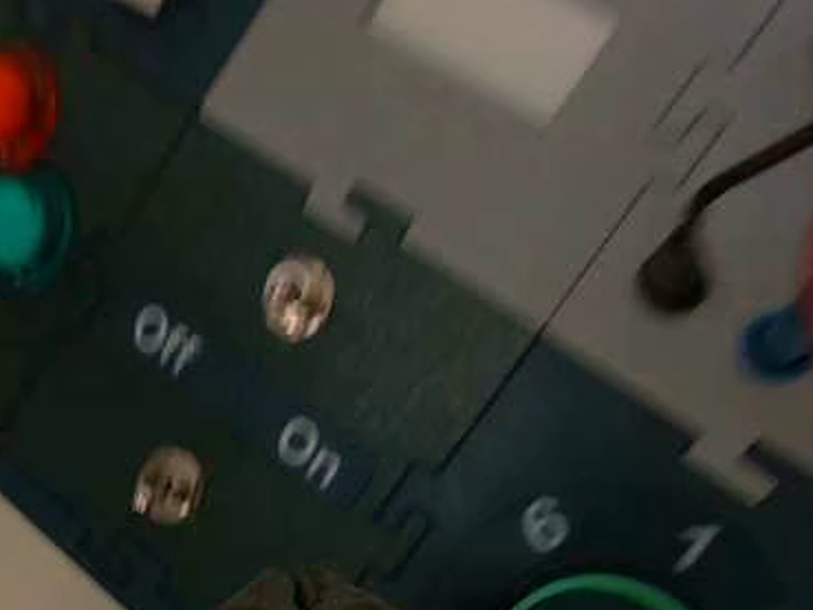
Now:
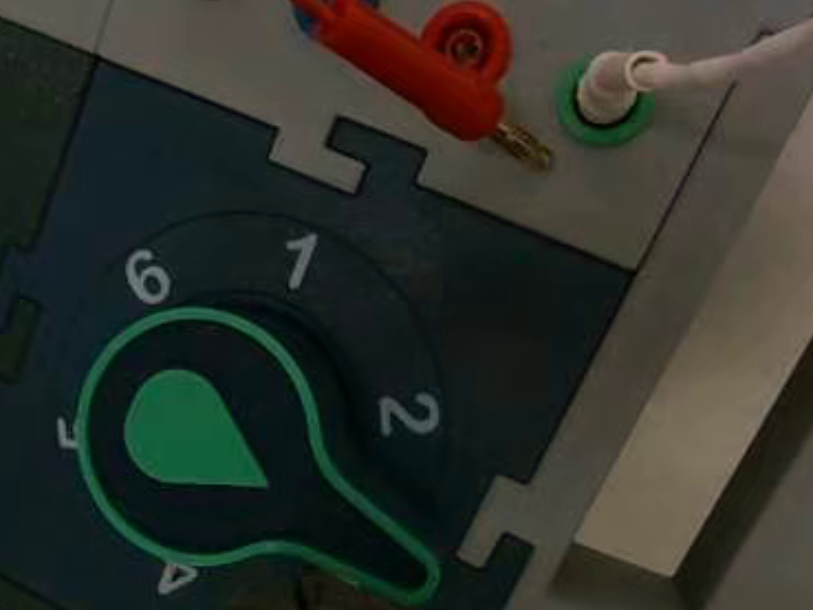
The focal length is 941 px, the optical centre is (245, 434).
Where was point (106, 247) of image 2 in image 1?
[512, 489]
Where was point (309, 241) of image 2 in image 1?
[710, 532]
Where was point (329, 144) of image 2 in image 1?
[746, 457]
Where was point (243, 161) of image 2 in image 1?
[658, 452]
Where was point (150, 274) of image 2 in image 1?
[550, 520]
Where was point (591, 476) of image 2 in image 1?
out of view
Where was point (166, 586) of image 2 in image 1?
out of view
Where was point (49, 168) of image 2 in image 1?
[473, 411]
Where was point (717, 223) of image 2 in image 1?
out of view
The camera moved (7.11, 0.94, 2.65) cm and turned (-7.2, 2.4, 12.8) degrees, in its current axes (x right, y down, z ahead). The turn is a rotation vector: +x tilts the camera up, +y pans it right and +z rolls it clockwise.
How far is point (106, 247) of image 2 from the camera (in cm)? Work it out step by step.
Same point in image 1: (512, 489)
Lens distortion: small
Without the rotation = (512, 489) rotated by (7.2, -2.4, -12.8) degrees = (464, 316)
Parallax in x = 464 − 106 = 358 px
Pixels from centre = 464 − 245 = 219 px
Depth = (focal length × move right − pixels from centre × move ahead) / parallax = (941 × 7.11 − 219 × 2.65) / 358 = (6690.51 − 580.35) / 358 = 6110.16 / 358 = 17.1 cm
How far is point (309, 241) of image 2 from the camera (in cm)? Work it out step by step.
Same point in image 1: (710, 532)
Lens distortion: small
Without the rotation = (710, 532) rotated by (7.2, -2.4, -12.8) degrees = (660, 315)
Parallax in x = 660 − 309 = 351 px
Pixels from centre = 660 − 245 = 415 px
Depth = (focal length × move right − pixels from centre × move ahead) / parallax = (941 × 7.11 − 415 × 2.65) / 351 = (6690.51 − 1099.75) / 351 = 5590.76 / 351 = 15.9 cm
